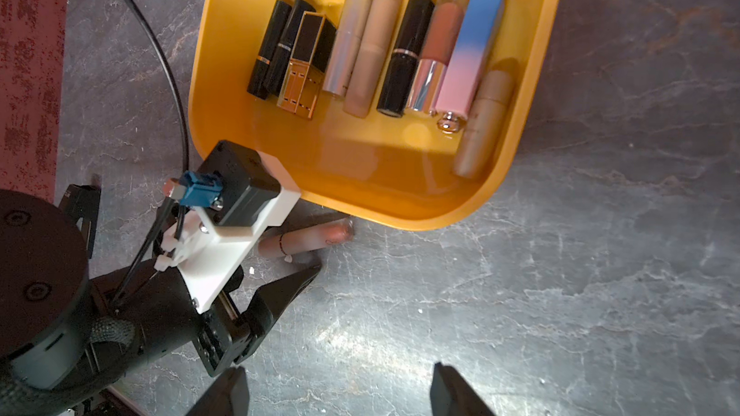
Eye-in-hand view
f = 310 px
How far from the camera would you say the lipstick located at [480, 27] is? I need it in m. A rough figure will do. Answer in a sentence. The distance between the camera and the lipstick located at [480, 27] comes out to 0.19 metres.
lateral offset of the lipstick located at [480, 27] from the gripper fingers? I need it in m. A rough figure will do. Answer in a sentence. To line the gripper up with the lipstick located at [480, 27], it needs to move 0.09 metres to the right.
on the wrist cam picture how far up or down is the lipstick located at [480, 27] from where the fingers aim
I need it in m. A rough figure will do. Answer in a sentence. To line the gripper up with the lipstick located at [480, 27] in its own frame, it must move 0.10 metres up.
